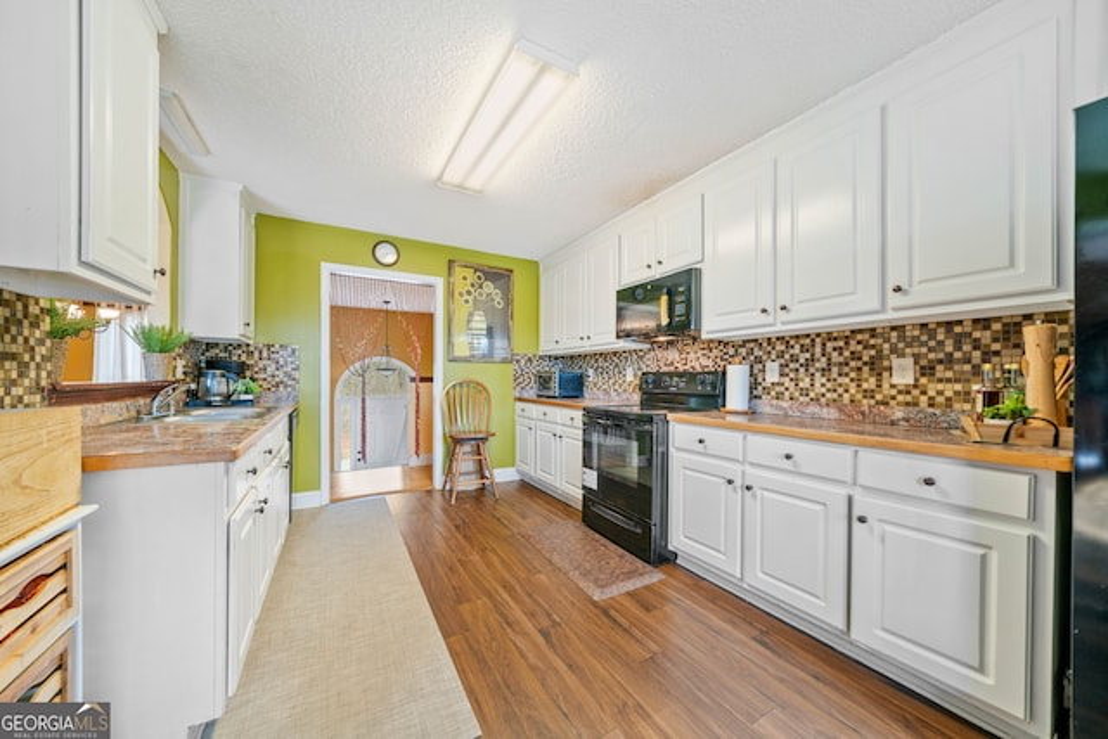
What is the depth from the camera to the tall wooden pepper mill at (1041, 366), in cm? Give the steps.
Opposite edges: (1039, 323), (1041, 417)
True size across the line of sight: about 30.9 cm
Size in pixels = sqrt((1041 - 1039)^2 + (417 - 323)^2) = 94 px
Focal length: about 390 px
Distance = focal length * true size / size in pixels = 390 * 30.9 / 94 = 128.2 cm
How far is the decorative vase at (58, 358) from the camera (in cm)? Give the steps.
Opposite edges: (60, 338), (57, 384)
True size across the line of sight: about 16.2 cm
Size in pixels = sqrt((60 - 57)^2 + (384 - 338)^2) = 46 px
Distance = focal length * true size / size in pixels = 390 * 16.2 / 46 = 137.3 cm
